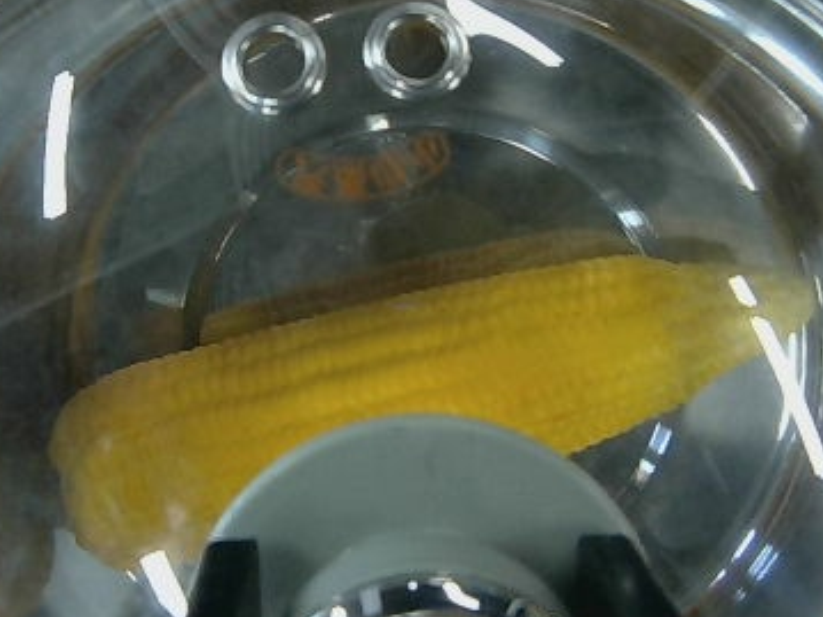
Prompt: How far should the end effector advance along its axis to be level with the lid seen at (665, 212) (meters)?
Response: Looks like 0.082 m.

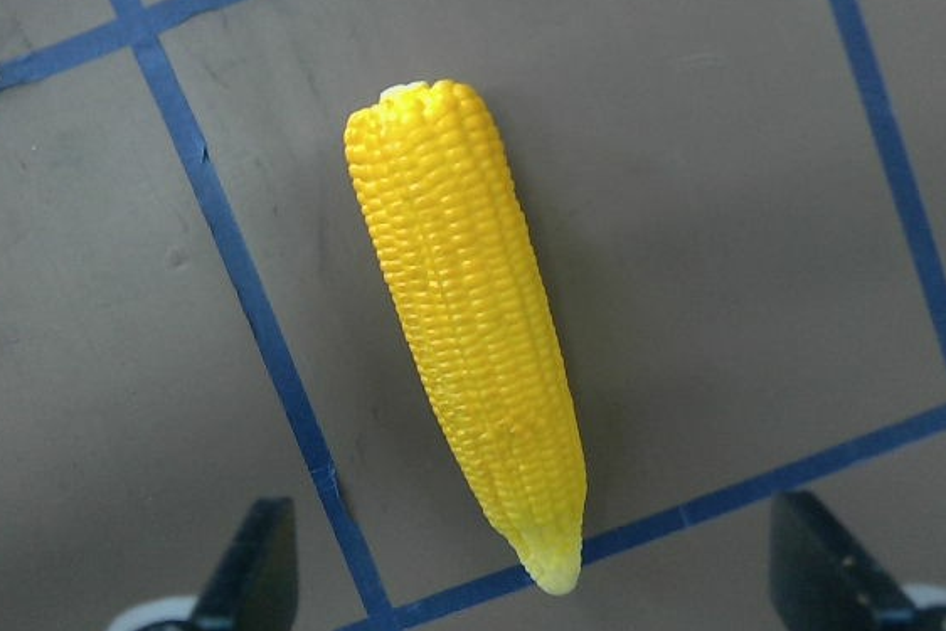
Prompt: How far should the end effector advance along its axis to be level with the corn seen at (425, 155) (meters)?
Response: Looks like 0.081 m.

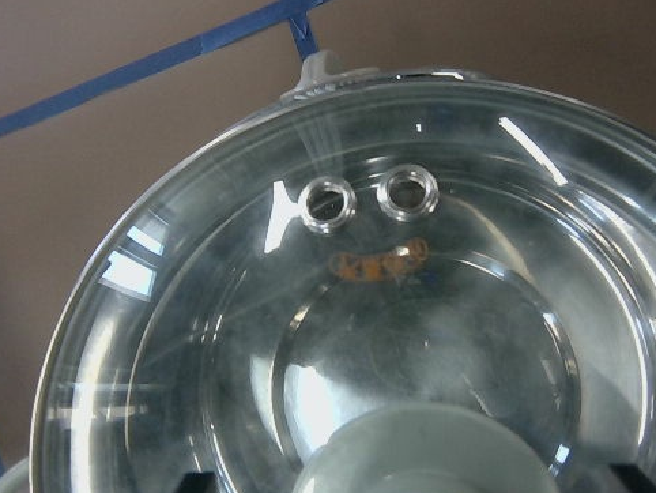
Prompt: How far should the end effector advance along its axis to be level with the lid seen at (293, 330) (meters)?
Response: Looks like 0.111 m.

